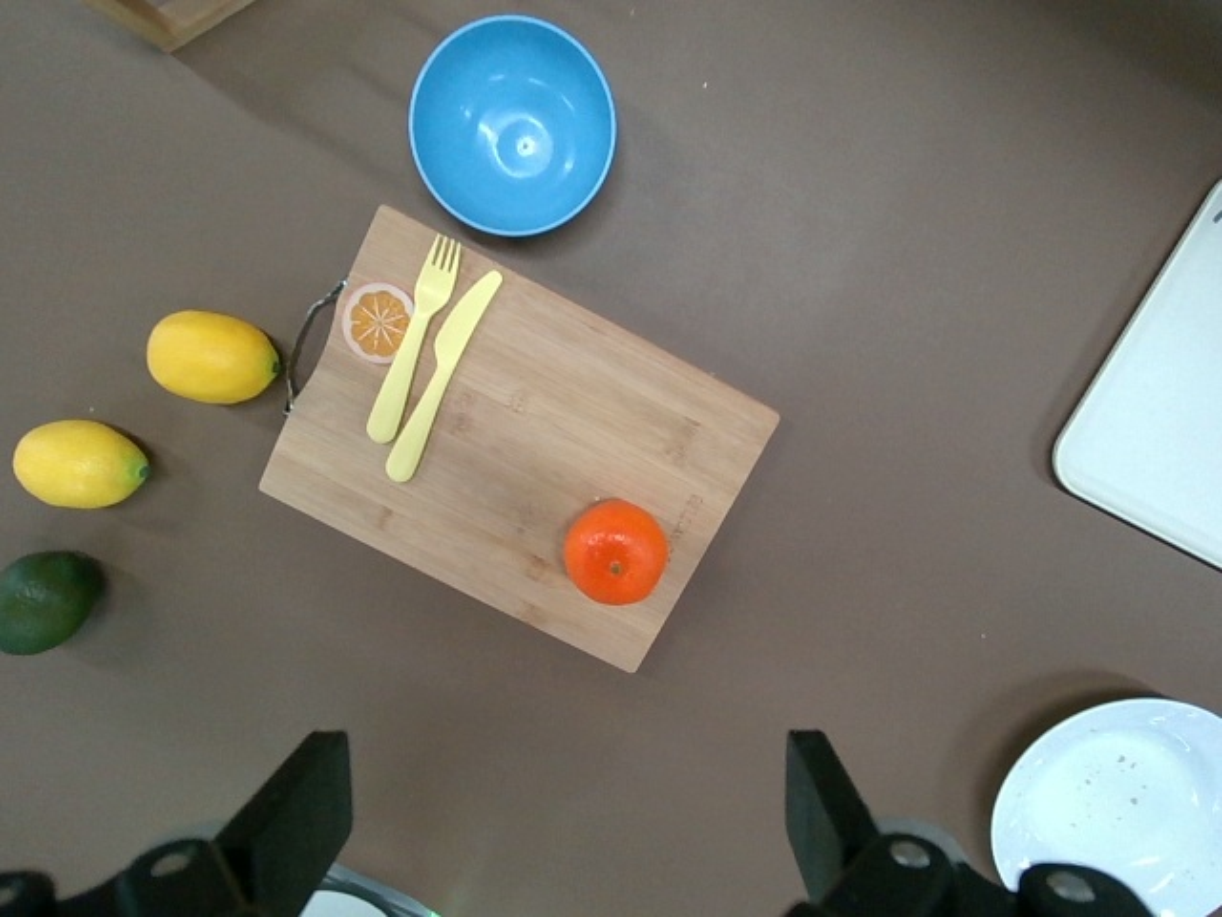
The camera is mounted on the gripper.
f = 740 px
Assuming x increases rightward, does the plate at pixel (1114, 791) have a larger x-coordinate than the image's centre pixel?
yes

Suppose a camera move to centre the plate at pixel (1114, 791) is too small. Which side of centre will the plate at pixel (1114, 791) still be on, right or left?
right

